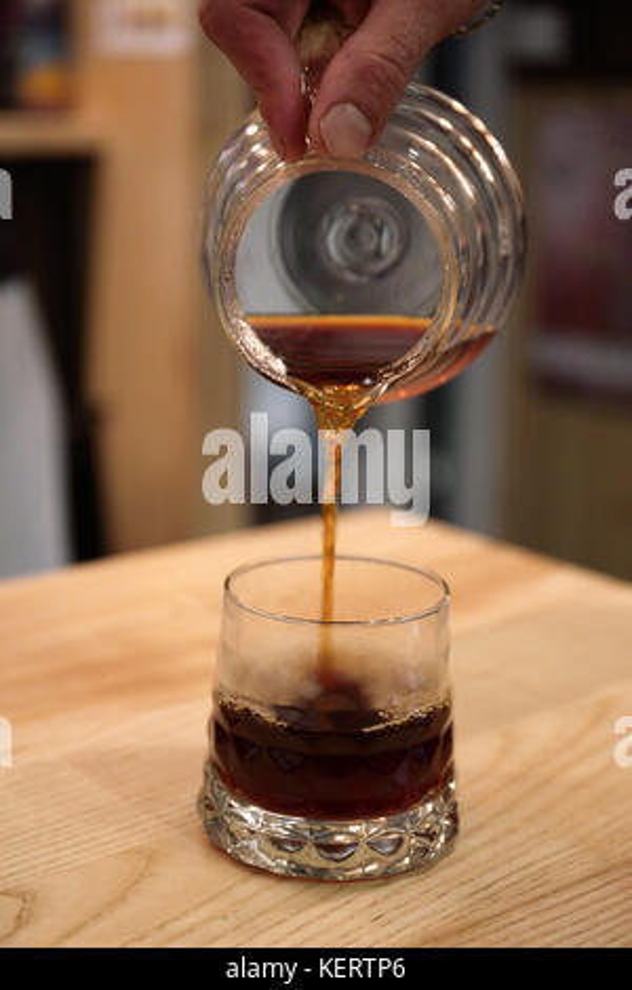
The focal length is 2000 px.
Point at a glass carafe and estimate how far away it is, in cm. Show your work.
Location: (365, 253)
Edges: (213, 291), (521, 211)
Span in pixels = √((521 - 213)² + (291 - 211)²) = 318 px
Actual span ≈ 10.7 cm
Distance = focal length · actual span / span in pixels = 2000 · 10.7 / 318 = 67.3 cm
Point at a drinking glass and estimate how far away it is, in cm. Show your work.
Location: (333, 721)
Edges: (329, 877), (342, 557)
Span in pixels = √((342 - 329)² + (877 - 557)²) = 320 px
Actual span ≈ 9.6 cm
Distance = focal length · actual span / span in pixels = 2000 · 9.6 / 320 = 60.0 cm
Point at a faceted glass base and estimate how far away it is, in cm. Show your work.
Location: (329, 837)
Edges: (207, 830), (451, 843)
Span in pixels = √((451 - 207)² + (843 - 830)²) = 244 px
Actual span ≈ 7.3 cm
Distance = focal length · actual span / span in pixels = 2000 · 7.3 / 244 = 59.8 cm
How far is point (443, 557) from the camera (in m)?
0.868
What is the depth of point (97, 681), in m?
0.718
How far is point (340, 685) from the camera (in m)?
0.589
